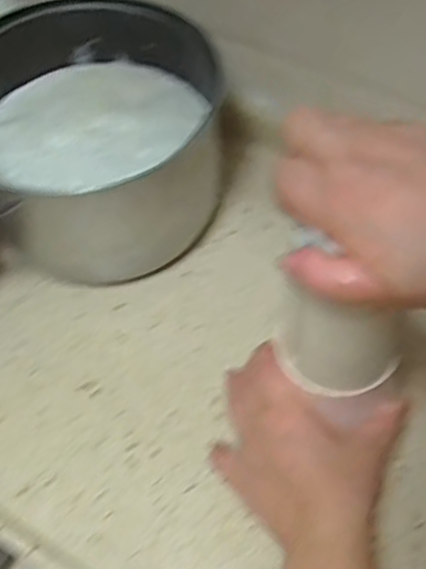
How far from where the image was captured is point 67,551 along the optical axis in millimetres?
470

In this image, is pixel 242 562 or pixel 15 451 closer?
pixel 242 562

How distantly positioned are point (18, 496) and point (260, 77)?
0.43 meters

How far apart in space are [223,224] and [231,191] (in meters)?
0.04

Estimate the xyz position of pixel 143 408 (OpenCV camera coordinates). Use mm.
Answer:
(-55, 99, 539)

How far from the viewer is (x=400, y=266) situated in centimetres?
28.1

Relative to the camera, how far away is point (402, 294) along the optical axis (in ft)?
0.93

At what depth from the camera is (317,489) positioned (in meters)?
0.38

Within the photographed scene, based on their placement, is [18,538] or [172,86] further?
[172,86]

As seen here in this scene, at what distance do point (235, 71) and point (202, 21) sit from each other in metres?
0.06

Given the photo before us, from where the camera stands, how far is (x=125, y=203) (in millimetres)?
499

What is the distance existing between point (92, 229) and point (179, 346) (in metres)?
0.12

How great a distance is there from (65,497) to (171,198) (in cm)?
23.9

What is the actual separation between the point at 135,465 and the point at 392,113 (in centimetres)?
36.7

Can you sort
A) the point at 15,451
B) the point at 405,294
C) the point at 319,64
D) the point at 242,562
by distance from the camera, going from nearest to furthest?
the point at 405,294 → the point at 242,562 → the point at 15,451 → the point at 319,64

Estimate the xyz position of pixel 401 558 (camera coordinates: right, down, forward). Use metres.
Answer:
(0.131, 0.191, 0.458)

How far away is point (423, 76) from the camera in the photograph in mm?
538

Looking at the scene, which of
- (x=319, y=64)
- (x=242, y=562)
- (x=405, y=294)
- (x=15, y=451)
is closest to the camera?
(x=405, y=294)

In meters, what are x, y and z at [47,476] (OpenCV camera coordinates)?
(-0.123, 0.144, 0.505)

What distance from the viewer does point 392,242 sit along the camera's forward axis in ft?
0.93

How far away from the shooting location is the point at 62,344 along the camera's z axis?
576 mm

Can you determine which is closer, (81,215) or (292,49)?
(81,215)

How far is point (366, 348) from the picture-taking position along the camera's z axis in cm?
40.4
